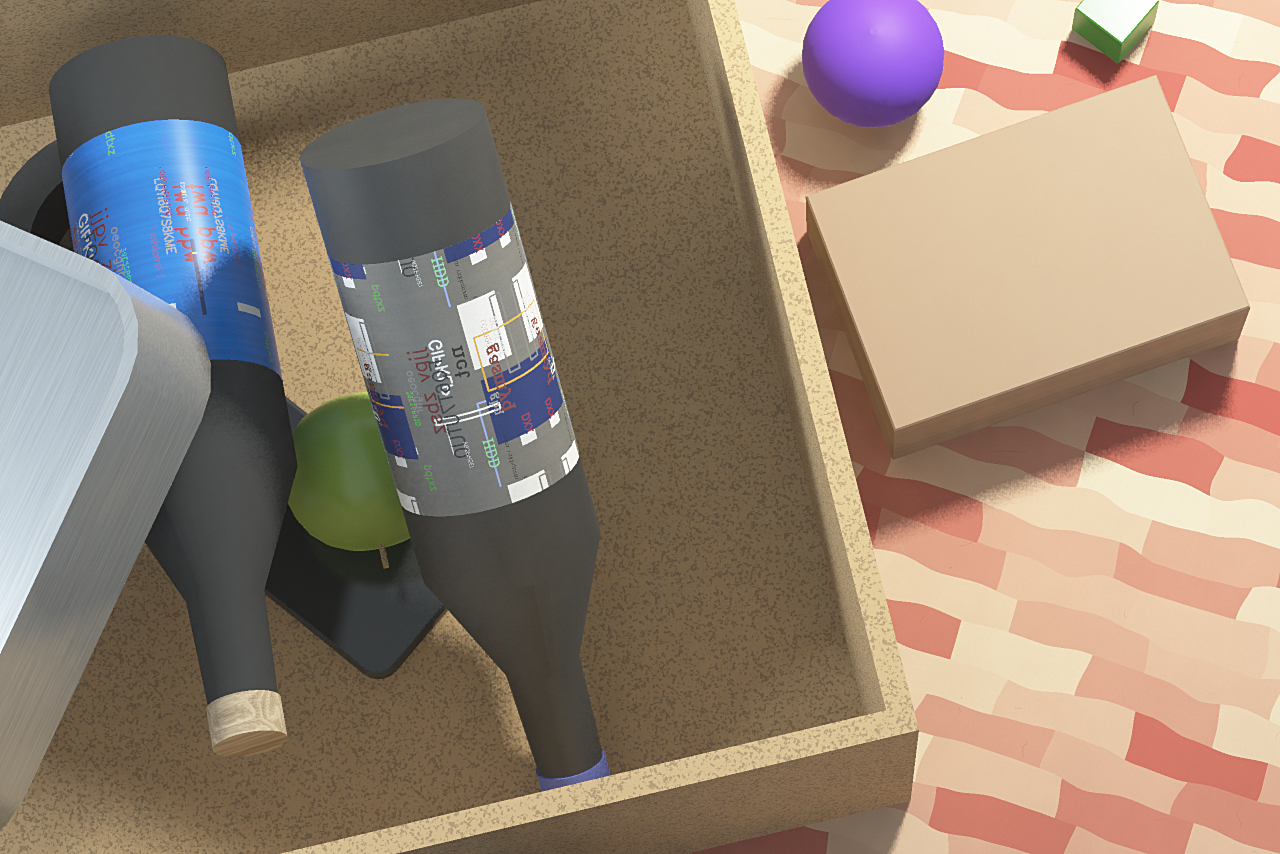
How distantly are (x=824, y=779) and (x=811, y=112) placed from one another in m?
0.335

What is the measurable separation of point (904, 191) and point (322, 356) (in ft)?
0.873

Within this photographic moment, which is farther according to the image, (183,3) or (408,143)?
(183,3)

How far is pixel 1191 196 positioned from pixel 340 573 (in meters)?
0.399

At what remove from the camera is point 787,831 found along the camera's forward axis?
1650 mm

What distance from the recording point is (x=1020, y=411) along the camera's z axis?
5.522ft

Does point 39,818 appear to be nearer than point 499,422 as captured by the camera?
No

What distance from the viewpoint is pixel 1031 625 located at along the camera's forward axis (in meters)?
1.667

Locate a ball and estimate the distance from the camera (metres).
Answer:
(872, 60), 1.672 metres

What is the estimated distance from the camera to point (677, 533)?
1682mm

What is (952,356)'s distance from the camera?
1.646 metres

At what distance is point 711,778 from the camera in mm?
1485

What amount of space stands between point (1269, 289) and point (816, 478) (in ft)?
0.791

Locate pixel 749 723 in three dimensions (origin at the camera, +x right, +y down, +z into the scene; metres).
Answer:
(0.047, 0.127, 1.659)

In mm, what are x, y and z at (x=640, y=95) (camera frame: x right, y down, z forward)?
(0, -148, 1733)

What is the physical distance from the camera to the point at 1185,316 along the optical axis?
164.6cm

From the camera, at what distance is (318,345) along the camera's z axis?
5.613 ft
